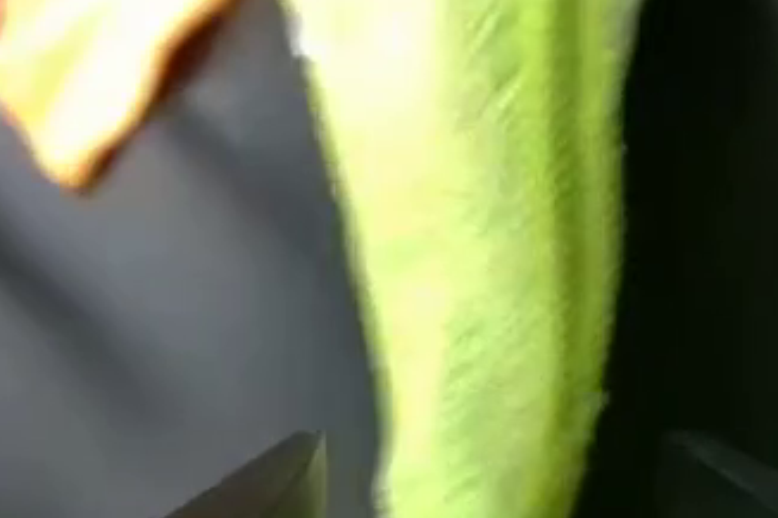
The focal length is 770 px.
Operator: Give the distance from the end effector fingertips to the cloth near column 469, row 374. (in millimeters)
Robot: 15
